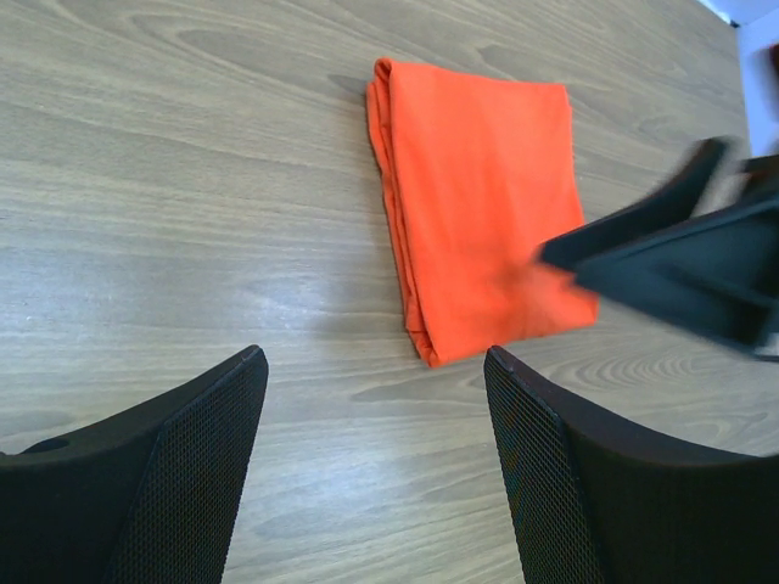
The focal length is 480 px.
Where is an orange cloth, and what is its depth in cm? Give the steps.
Pixel: (475, 151)
Edges: (461, 74), (511, 340)
Size in the image = sqrt((511 - 461)^2 + (340 - 74)^2) = 271 px
Actual size ≈ 20.0 cm
Depth = focal length * actual size / size in the image = 480 * 20.0 / 271 = 35.4 cm
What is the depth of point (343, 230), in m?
0.314
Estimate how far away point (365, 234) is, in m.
0.323
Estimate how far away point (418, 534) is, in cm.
31.6
